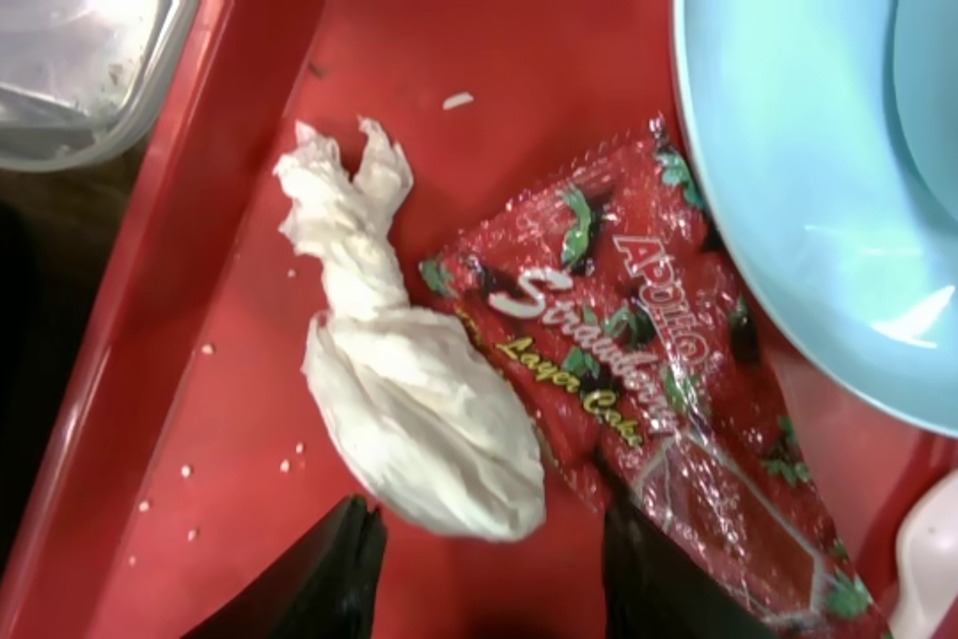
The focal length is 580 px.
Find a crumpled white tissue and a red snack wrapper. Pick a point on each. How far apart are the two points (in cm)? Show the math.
Crumpled white tissue: at (412, 409), depth ≈ 10.5 cm
Red snack wrapper: at (636, 355), depth ≈ 12.7 cm
Difference in the image plane ≈ 4.7 cm
Depth difference = 12.7 − 10.5 = 2.2 cm
Distance = √(difference in the image plane² + depth difference²) = √(4.7² + 2.2²) = 5.2 cm
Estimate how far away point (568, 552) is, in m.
0.14
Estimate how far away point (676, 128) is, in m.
0.12
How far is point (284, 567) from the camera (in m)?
0.07
